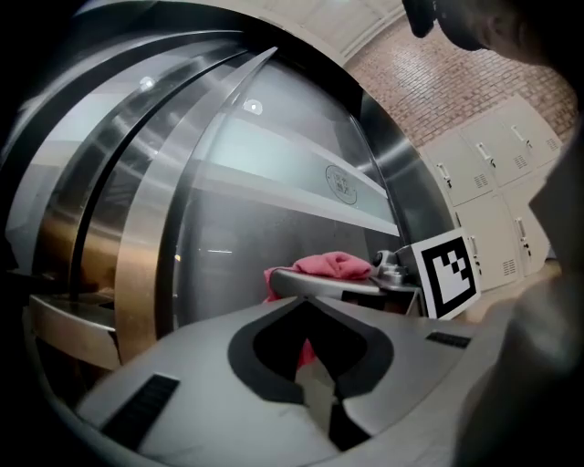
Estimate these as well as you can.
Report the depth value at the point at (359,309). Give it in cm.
Around 7.9 cm.

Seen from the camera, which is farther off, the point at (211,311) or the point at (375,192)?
The point at (375,192).

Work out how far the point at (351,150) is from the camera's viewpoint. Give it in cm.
Around 51.1 cm.

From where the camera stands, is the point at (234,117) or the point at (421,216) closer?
The point at (234,117).

